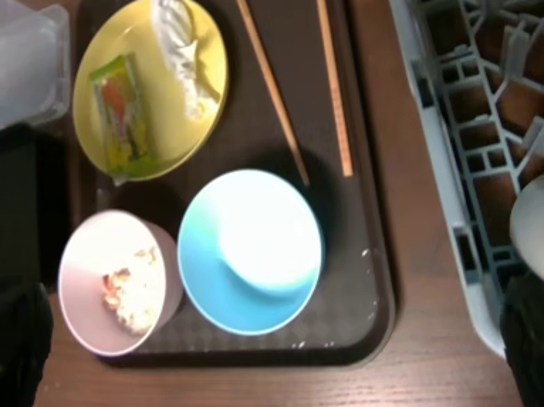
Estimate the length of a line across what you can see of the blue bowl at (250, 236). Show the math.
True span ≈ 12.1 cm
Edge pixels: (249, 170), (249, 335)
Span in pixels = 335 − 170 = 165 px
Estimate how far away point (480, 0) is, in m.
0.318
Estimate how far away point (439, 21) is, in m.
0.345
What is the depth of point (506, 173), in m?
0.308
